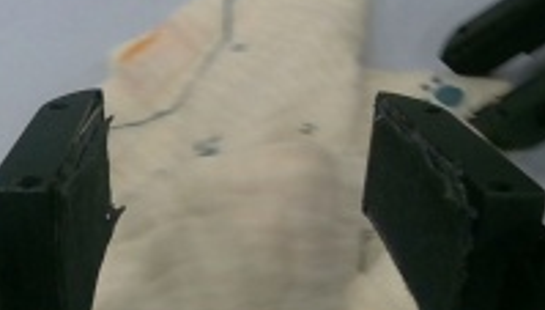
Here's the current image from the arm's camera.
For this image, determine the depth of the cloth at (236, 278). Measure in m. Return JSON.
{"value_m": 0.174}
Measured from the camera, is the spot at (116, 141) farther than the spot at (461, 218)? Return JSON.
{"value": true}
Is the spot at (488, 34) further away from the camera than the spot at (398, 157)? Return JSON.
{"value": true}
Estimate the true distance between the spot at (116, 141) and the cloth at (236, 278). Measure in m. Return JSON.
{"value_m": 0.069}
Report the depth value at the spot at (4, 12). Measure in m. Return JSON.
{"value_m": 0.242}
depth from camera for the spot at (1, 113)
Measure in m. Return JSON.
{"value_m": 0.215}
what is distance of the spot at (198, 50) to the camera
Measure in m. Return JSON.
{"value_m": 0.230}
